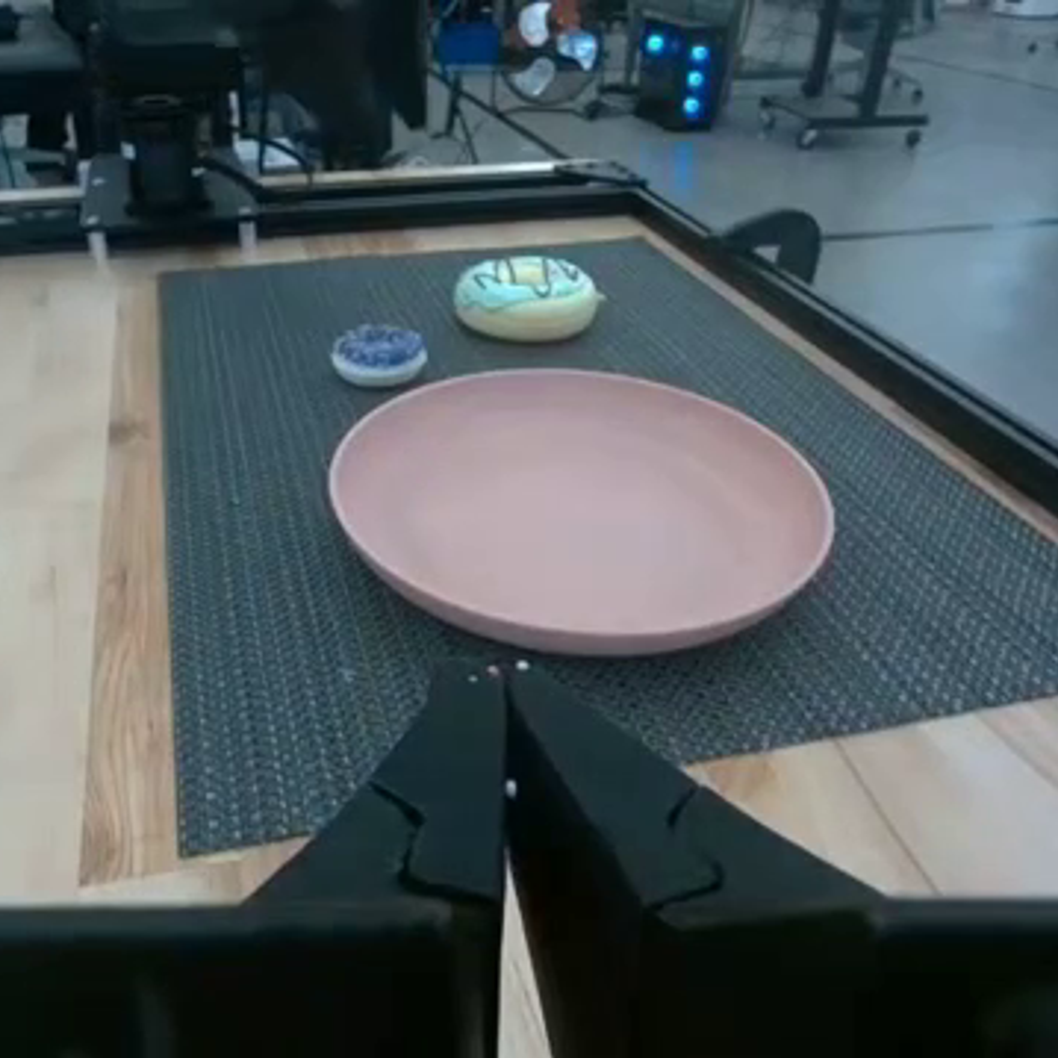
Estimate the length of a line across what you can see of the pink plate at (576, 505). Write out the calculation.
Real size ≈ 18.7 cm
Opposite edges: (332, 495), (832, 530)
Apparent size = √((832 - 332)² + (530 - 495)²) = 501 px
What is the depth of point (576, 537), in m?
0.384
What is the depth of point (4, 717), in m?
0.310
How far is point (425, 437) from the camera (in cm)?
43.4
